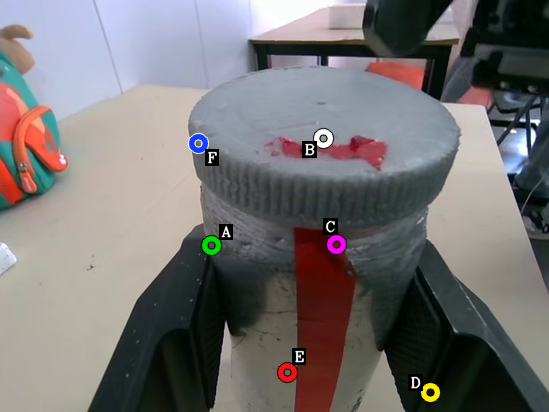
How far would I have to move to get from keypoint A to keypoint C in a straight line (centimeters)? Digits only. 2.5
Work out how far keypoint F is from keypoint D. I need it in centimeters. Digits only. 6.2
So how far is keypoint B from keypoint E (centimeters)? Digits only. 5.1
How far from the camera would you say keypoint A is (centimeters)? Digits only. 6.7
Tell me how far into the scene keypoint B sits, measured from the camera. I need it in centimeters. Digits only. 5.7
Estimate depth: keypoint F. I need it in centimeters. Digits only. 5.8
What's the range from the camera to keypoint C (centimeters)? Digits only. 5.5
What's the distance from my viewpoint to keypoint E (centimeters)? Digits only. 7.3
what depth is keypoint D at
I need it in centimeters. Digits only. 6.2
